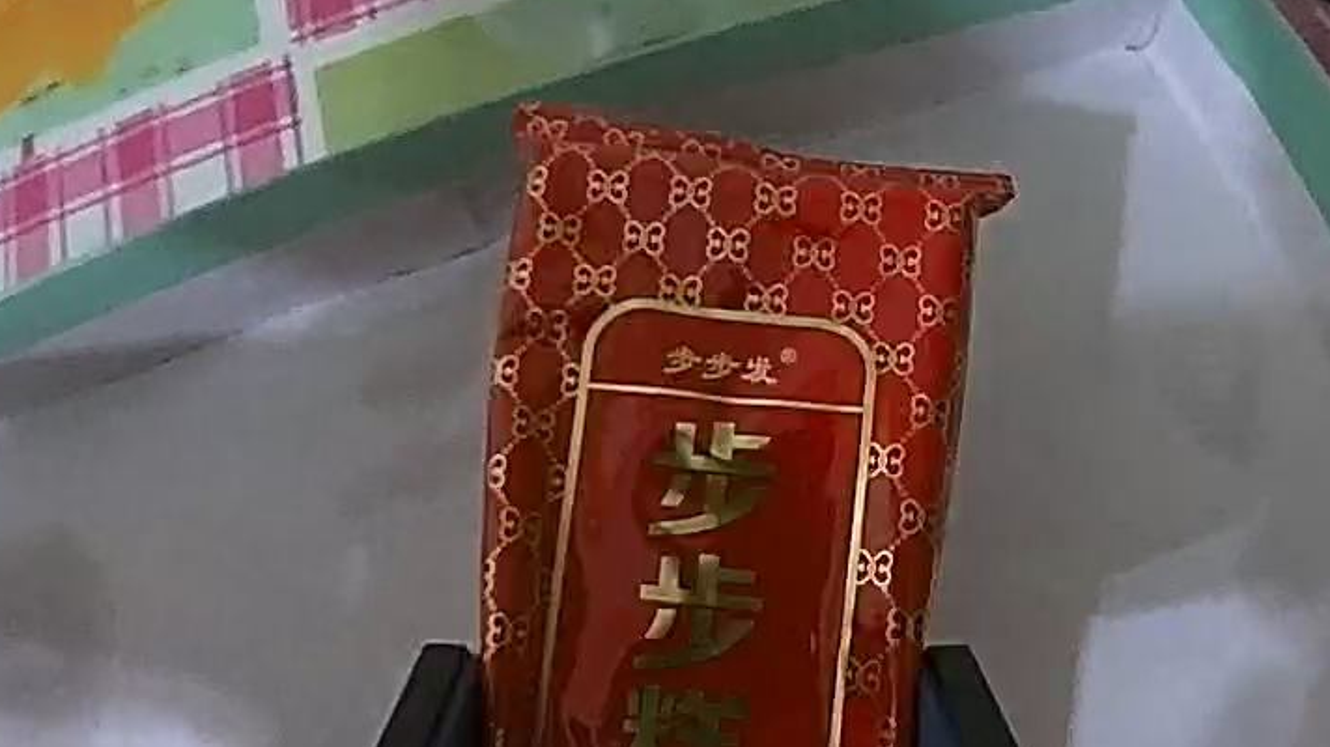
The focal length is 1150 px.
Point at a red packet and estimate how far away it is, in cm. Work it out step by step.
Location: (729, 331)
Opposite edges: (483, 597), (920, 644)
Apparent span = √((920 - 483)² + (644 - 597)²) = 440 px
Actual span ≈ 4.5 cm
Depth = focal length × actual span / apparent span = 1150 × 4.5 / 440 = 11.8 cm
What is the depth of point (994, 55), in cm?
17.8
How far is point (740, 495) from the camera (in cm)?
11.8
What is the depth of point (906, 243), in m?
0.12
